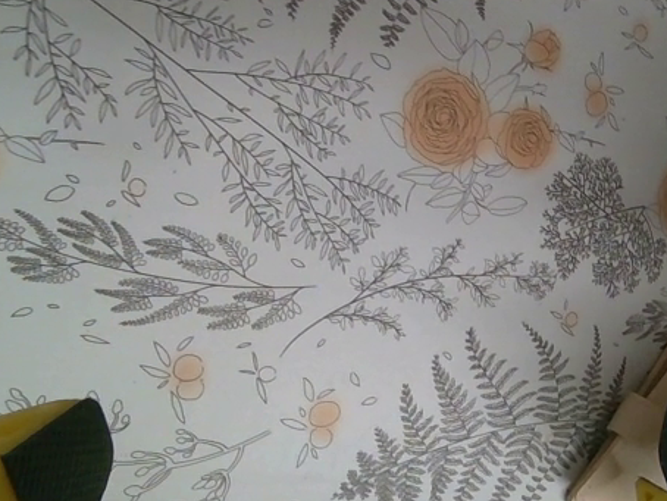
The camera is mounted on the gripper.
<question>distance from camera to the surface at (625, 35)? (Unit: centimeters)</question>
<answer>25.3 centimeters, roughly.</answer>
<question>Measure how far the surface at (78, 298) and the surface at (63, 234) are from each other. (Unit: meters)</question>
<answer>About 0.022 meters apart.</answer>
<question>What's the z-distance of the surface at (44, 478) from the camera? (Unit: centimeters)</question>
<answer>Roughly 8.3 centimeters.</answer>
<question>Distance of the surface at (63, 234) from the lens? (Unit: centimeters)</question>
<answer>About 19.4 centimeters.</answer>
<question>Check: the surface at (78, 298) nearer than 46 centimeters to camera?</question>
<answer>yes</answer>
